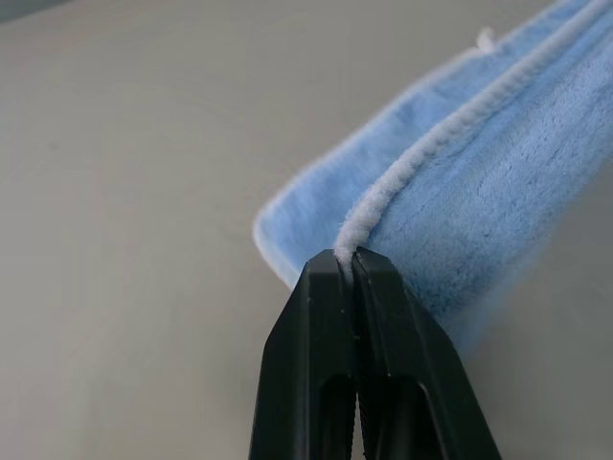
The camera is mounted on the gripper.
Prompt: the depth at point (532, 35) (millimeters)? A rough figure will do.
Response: 156 millimetres

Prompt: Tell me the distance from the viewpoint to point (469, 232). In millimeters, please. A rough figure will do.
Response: 101 millimetres

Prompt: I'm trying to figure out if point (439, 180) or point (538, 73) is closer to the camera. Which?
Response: Point (439, 180)

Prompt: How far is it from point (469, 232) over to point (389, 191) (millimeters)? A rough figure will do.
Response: 24 millimetres

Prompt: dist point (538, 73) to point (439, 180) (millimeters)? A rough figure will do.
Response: 64 millimetres

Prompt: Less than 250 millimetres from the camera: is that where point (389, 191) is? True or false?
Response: True

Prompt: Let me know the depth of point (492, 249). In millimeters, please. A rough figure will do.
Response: 100 millimetres

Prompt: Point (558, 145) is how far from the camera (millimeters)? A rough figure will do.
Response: 113 millimetres

